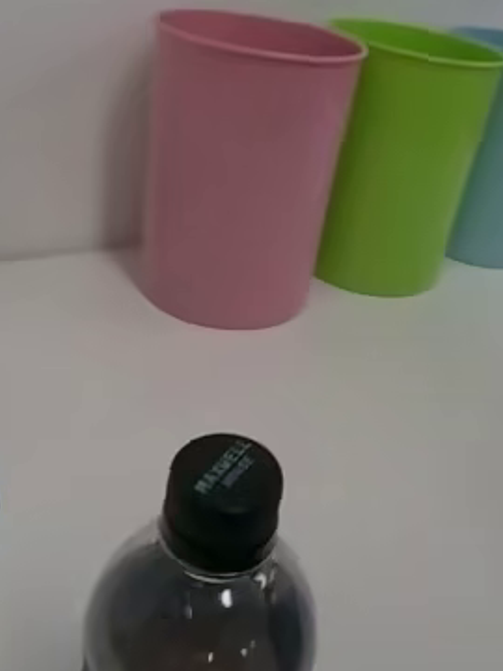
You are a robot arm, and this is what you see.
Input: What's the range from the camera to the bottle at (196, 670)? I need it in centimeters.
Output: 20.1
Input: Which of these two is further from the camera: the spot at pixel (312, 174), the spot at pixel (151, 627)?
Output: spot at pixel (312, 174)
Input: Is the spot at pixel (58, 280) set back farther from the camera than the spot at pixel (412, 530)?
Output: yes
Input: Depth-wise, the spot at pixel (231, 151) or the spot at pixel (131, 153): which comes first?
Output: spot at pixel (231, 151)
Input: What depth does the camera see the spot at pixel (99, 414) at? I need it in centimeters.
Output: 48.5
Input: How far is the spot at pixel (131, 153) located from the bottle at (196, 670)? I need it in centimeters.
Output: 51.9
